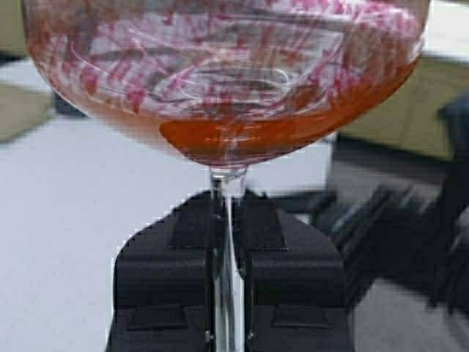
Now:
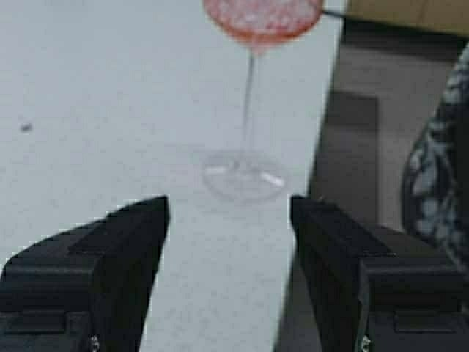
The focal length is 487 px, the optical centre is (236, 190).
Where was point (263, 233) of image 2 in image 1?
out of view
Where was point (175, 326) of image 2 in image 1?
out of view
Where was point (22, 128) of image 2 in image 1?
out of view
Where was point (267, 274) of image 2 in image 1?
out of view
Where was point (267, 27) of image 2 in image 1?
out of view
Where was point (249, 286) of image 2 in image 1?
out of view
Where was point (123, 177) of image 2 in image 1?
out of view
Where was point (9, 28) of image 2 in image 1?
[23, 236]
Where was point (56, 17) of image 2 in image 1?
[65, 221]
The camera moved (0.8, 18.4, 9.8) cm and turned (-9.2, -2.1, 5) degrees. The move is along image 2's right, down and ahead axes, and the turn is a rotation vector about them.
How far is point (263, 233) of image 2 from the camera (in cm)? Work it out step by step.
In image 1: out of view, so can't triangulate
Depth by eye ≈ 34.7 cm
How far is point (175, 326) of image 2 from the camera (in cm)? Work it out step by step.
In image 1: out of view, so can't triangulate
Depth by eye ≈ 28.2 cm
